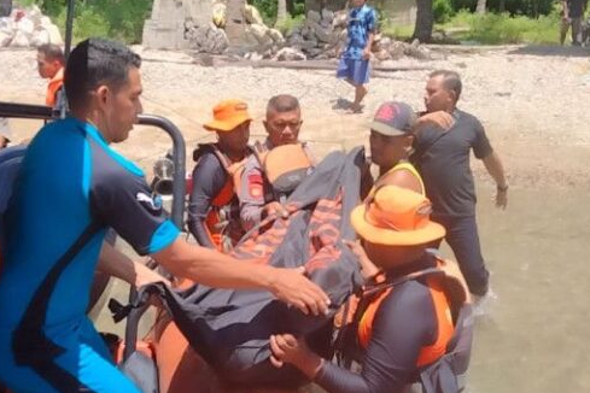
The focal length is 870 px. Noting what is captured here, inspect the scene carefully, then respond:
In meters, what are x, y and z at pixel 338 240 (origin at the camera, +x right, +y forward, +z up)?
(0.16, 3.30, -0.17)

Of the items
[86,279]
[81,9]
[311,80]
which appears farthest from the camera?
[81,9]

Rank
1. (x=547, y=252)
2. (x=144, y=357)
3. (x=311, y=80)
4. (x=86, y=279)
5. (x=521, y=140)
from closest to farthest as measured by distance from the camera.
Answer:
(x=86, y=279) → (x=144, y=357) → (x=547, y=252) → (x=521, y=140) → (x=311, y=80)

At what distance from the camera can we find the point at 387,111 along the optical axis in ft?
14.0

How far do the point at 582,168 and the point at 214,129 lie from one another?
7619mm

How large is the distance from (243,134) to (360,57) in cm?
836

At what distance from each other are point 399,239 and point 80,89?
1.08 meters

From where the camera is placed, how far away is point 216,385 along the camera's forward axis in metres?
2.92

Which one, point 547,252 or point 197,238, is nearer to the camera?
point 197,238

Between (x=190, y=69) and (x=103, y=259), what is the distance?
43.6 ft

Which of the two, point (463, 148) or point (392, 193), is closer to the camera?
point (392, 193)

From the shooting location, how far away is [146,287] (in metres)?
2.79

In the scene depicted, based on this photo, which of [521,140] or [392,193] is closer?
[392,193]

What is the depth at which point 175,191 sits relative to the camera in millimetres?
3670

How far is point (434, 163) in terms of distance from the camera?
213 inches

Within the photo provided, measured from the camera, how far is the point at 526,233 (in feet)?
28.8

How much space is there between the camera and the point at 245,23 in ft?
68.2

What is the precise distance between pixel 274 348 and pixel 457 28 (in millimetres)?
32264

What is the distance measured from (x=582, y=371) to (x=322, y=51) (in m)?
12.7

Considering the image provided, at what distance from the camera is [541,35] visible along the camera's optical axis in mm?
28958

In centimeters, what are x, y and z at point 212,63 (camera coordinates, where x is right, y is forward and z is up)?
(-154, 1639, 251)

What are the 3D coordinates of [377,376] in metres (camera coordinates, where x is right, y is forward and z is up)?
(0.26, 2.74, -0.57)

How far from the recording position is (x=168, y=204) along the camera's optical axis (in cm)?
601
